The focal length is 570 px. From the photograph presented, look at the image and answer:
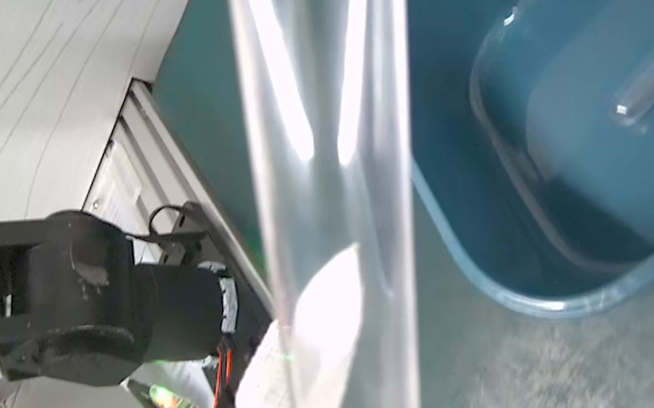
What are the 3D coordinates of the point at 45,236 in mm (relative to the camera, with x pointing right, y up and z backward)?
(-151, -16, -322)

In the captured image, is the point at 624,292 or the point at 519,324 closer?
the point at 624,292

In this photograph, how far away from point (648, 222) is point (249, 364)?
262mm

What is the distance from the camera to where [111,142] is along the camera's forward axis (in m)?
0.625

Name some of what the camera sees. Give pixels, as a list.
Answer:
- clear test tube [314,40]

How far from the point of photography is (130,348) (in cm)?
34.2

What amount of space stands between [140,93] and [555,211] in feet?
1.507

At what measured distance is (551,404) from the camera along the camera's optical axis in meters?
0.239

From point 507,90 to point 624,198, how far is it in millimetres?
75

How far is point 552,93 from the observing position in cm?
25.3

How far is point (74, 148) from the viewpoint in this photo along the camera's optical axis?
1.991ft

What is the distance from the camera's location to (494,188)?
10.12 inches

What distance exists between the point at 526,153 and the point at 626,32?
0.064m

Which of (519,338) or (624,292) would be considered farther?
(519,338)

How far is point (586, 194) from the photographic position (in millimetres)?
236

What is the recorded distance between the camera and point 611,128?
0.763 feet

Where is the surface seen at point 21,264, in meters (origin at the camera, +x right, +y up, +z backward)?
(-0.160, -0.029, -0.315)

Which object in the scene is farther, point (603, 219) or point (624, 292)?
point (603, 219)
